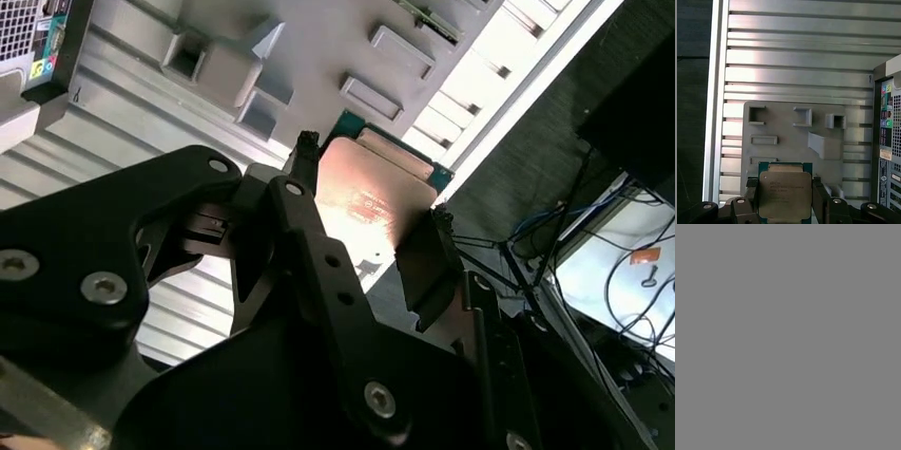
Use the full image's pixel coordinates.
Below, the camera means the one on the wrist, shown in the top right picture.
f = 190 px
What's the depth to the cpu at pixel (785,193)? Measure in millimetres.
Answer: Roughly 149 millimetres
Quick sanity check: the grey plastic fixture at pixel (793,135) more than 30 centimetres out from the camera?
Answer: Yep
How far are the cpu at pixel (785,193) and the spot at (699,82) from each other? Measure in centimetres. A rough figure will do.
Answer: Roughly 127 centimetres
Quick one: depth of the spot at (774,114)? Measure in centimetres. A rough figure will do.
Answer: Roughly 40 centimetres
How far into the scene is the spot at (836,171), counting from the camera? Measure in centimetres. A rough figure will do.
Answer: Roughly 41 centimetres
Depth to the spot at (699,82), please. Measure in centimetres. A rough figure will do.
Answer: Roughly 123 centimetres
